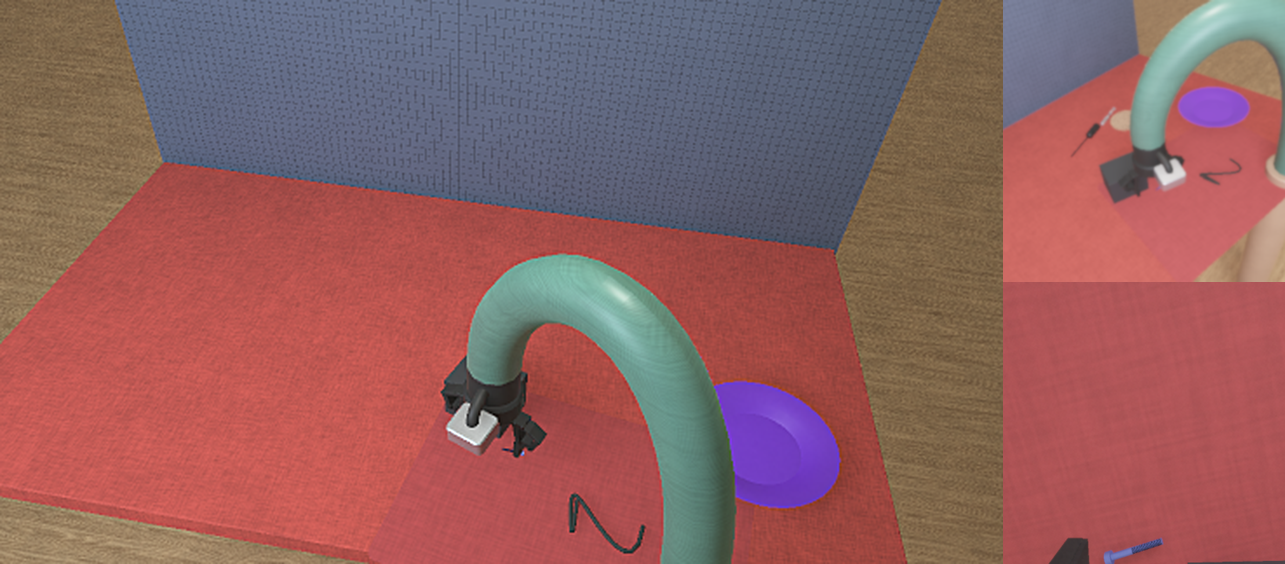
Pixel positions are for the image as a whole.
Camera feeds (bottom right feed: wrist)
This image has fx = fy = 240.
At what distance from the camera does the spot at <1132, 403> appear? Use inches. The spot at <1132, 403> sits about 4.1 inches away.
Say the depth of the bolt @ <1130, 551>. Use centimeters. Estimated at 10.8 centimeters.
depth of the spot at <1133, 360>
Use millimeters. The depth is 101 millimeters.
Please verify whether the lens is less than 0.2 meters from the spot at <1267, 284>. Yes.
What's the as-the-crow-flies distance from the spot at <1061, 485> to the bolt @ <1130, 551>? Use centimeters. Roughly 4.2 centimeters in a straight line.
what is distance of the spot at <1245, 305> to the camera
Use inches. About 3.7 inches.
